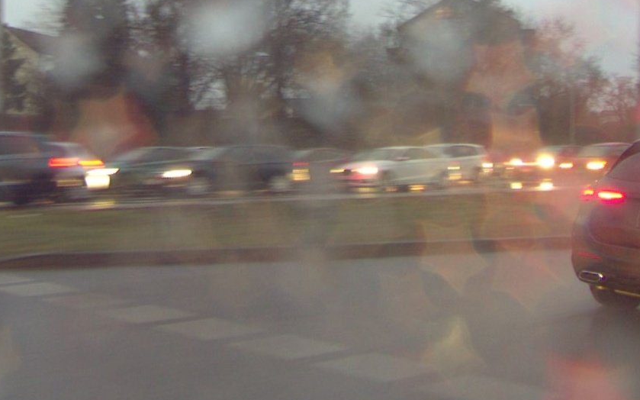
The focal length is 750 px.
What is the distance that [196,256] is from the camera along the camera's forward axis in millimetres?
8769

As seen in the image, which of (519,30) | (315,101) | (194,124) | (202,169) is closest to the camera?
(202,169)

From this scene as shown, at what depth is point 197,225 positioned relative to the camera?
34.9 feet

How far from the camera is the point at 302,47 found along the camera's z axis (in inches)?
1755

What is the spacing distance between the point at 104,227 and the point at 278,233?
2.45 m

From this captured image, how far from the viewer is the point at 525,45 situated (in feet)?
200

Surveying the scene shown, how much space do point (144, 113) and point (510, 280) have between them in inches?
1530

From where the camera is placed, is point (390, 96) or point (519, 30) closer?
point (390, 96)

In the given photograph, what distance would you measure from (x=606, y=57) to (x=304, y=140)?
41.1 metres

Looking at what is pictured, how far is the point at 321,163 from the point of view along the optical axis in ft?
89.9

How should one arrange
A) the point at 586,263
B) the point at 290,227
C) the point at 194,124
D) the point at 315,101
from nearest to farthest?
1. the point at 586,263
2. the point at 290,227
3. the point at 194,124
4. the point at 315,101

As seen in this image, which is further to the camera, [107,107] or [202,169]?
[107,107]

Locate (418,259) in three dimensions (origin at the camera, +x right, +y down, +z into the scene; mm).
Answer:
(1118, 667, 9436)

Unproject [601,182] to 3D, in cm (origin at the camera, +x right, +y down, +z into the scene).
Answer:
(200, -14, 601)

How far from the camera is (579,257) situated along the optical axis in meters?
6.12

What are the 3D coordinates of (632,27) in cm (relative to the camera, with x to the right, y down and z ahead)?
(220, -121, 587)

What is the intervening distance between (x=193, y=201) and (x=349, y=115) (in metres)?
38.8

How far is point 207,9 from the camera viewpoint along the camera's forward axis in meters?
42.6

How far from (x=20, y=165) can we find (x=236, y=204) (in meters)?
4.36

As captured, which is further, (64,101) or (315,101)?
(315,101)

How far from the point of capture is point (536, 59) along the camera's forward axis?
60.1 meters

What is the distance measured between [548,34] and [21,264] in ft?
183

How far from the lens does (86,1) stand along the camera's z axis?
123 feet
